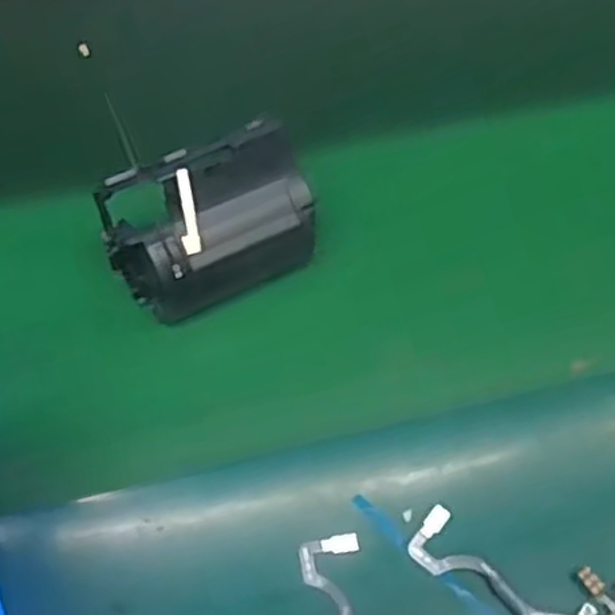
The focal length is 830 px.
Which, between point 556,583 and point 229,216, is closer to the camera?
point 556,583

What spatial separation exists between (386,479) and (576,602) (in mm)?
64

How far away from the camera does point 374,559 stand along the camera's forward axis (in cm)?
24.5

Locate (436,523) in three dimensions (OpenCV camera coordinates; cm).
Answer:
(3.9, 6.5, 25.2)

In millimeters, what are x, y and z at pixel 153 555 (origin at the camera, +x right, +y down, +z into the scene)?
(-45, 73, 241)

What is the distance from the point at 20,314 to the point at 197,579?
12.2cm

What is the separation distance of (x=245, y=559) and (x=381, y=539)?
0.134ft

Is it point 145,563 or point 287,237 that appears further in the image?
point 287,237

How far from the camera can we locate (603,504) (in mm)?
257

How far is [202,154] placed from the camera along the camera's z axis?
29.0 cm

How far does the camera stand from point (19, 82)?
375mm

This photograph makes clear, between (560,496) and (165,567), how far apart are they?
0.122 m

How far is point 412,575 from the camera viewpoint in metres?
0.244

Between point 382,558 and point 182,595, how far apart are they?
0.060 metres

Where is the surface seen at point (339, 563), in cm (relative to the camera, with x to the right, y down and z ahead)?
(0.9, 7.5, 24.4)

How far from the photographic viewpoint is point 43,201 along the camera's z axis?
0.341 m

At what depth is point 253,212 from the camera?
289 millimetres

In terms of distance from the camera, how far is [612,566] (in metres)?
0.248

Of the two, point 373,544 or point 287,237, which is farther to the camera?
point 287,237

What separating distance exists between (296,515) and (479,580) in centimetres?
5.6

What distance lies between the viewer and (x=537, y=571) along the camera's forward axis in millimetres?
247
